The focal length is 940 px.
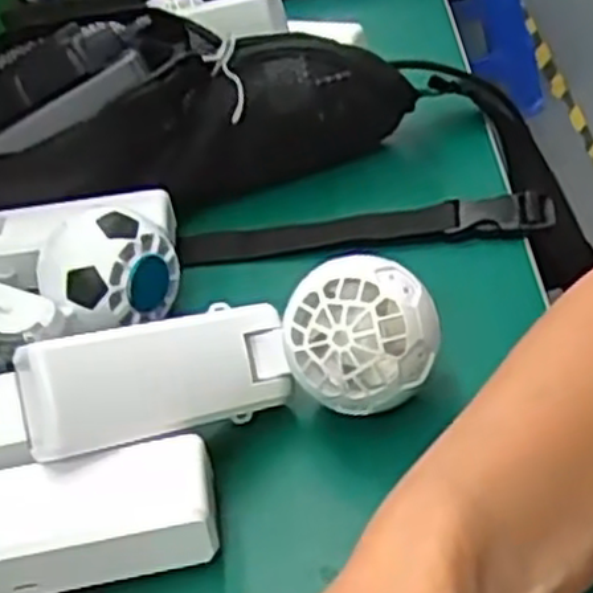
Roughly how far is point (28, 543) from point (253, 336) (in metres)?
0.116

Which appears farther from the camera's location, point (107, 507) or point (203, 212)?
point (203, 212)

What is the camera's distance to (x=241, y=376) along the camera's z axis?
15.16 inches

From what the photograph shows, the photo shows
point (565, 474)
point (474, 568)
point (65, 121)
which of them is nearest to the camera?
point (474, 568)

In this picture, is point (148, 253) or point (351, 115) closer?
point (148, 253)

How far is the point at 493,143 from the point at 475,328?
15.0 cm

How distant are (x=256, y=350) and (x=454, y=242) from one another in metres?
0.144

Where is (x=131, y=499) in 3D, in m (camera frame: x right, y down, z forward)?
(-0.058, 0.072, 0.339)

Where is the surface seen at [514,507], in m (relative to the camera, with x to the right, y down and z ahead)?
(0.055, 0.053, 0.234)

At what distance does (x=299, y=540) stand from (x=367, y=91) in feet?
0.948

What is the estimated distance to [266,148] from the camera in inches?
21.35

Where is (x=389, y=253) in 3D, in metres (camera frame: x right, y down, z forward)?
(0.049, -0.022, 0.486)

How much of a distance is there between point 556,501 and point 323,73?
0.345 m

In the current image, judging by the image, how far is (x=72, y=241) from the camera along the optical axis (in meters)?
0.429

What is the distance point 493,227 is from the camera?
0.480m

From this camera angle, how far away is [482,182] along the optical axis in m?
0.624

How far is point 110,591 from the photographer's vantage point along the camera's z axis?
34.6 centimetres

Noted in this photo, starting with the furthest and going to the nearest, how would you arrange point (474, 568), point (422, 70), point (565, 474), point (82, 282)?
point (422, 70)
point (82, 282)
point (565, 474)
point (474, 568)

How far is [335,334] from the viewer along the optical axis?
1.176 feet

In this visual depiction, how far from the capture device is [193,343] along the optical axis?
0.374 m

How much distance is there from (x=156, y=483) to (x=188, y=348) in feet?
0.182

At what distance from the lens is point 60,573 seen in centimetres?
33.6
